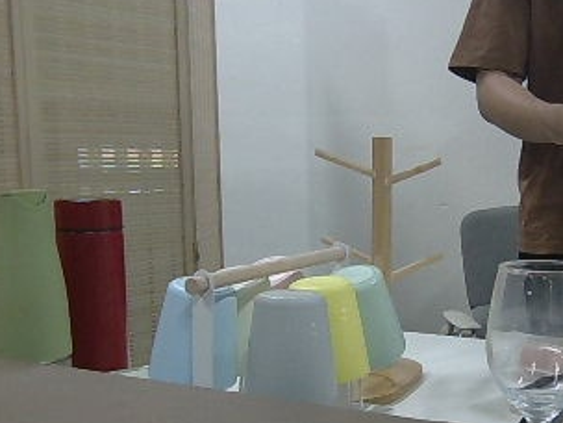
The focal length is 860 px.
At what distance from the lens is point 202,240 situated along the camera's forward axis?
2104 mm

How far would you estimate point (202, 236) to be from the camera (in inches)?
82.94

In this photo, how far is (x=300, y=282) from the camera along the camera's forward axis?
74.5cm

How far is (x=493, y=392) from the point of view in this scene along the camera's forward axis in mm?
955

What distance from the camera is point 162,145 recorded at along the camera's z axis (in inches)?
75.95

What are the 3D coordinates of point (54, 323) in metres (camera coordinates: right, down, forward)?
(-0.201, 0.102, 0.802)

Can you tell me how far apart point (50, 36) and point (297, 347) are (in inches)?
47.06

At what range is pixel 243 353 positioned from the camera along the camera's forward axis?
2.509ft

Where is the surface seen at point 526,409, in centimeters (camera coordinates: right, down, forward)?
(16.5, 13.3, 56.1)

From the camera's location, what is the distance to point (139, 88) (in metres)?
1.877

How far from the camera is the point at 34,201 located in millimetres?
787

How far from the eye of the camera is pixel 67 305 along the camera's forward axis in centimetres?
82.6

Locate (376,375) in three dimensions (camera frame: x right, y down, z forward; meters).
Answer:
(0.110, 0.192, 0.994)

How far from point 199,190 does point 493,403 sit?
50.08 inches
